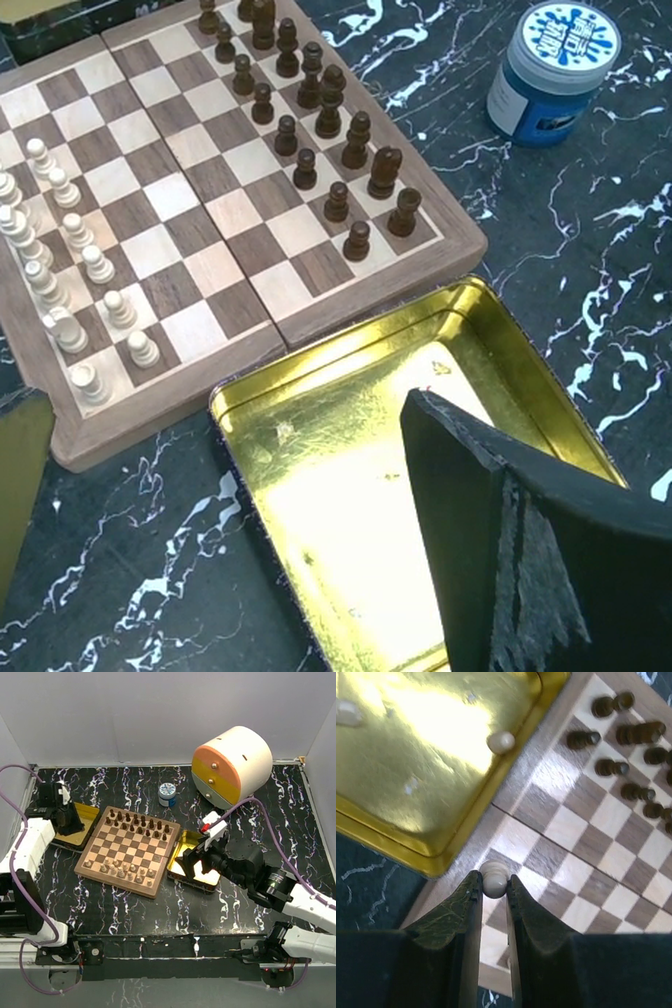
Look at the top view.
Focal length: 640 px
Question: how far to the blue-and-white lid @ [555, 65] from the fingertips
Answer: approx. 356 mm

